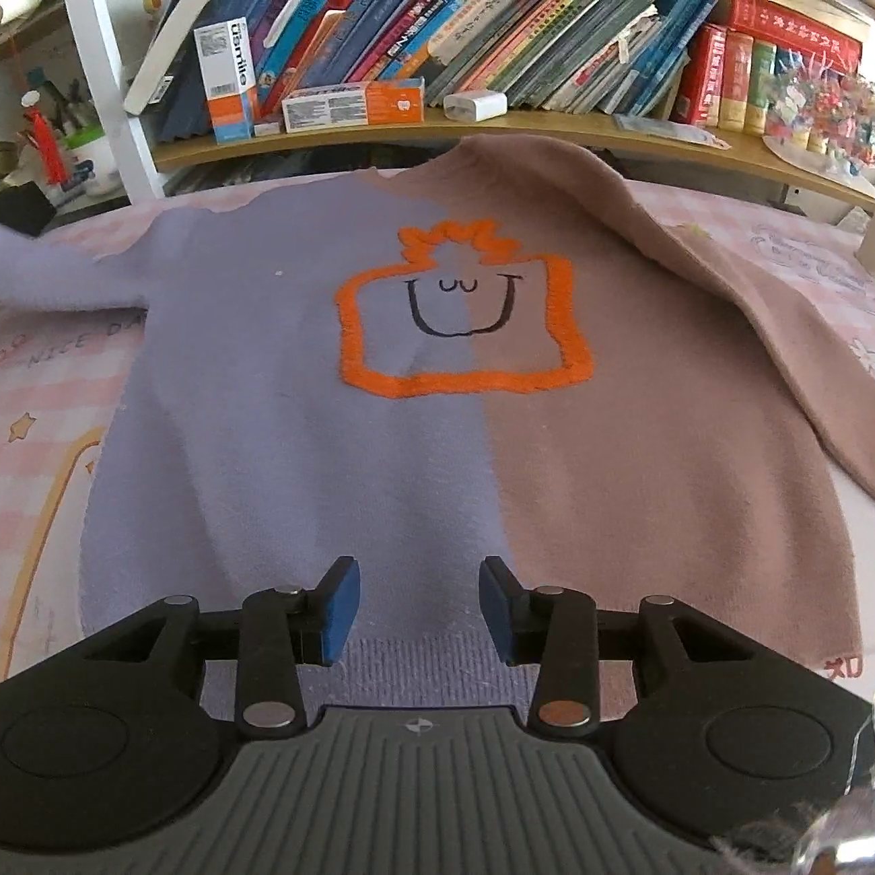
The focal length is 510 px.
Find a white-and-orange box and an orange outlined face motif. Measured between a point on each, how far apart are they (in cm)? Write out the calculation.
White-and-orange box: pixel (396, 101), depth ≈ 41.1 cm
Orange outlined face motif: pixel (501, 287), depth ≈ 29.1 cm
Offset in the image plane ≈ 25.4 cm
Depth offset = 41.1 - 29.1 = 12.0 cm
Straight-line distance = √(offset in the image plane² + depth offset²) = √(25.4² + 12.0²) = 28.1 cm
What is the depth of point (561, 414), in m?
0.231
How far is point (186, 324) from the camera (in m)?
0.290
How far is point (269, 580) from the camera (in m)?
0.188
